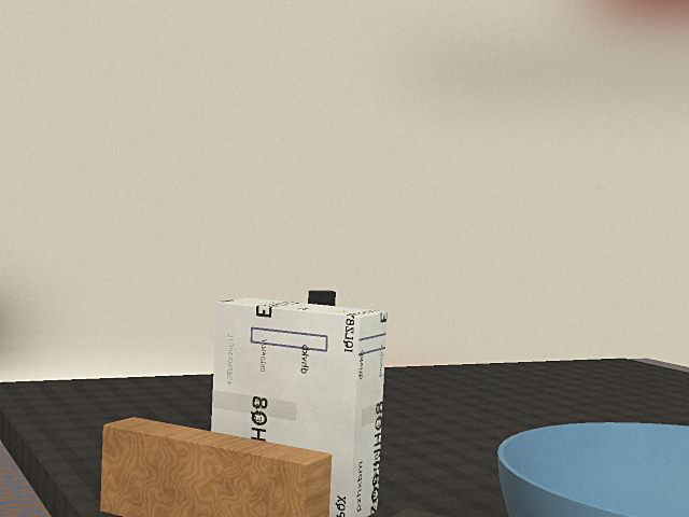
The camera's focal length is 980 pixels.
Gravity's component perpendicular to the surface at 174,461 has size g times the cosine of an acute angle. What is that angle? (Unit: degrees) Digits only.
90
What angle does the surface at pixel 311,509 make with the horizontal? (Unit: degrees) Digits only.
90
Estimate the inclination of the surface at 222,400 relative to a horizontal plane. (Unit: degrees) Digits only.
90
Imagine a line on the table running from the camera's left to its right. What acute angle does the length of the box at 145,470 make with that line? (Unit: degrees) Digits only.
29
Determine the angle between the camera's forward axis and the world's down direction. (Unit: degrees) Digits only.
87
